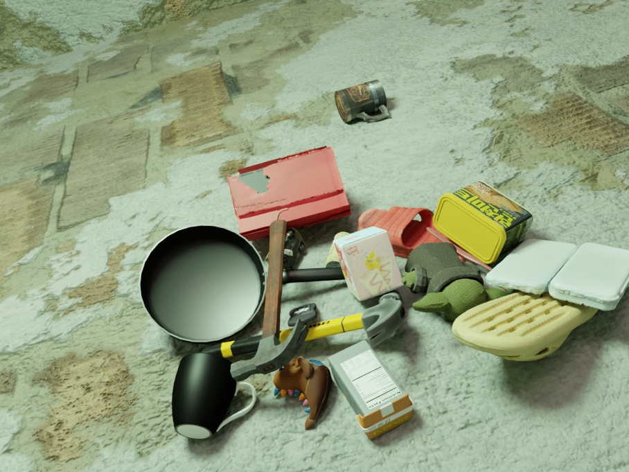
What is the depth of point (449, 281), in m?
0.941
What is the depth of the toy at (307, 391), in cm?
90.0
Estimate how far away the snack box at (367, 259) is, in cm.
102.4
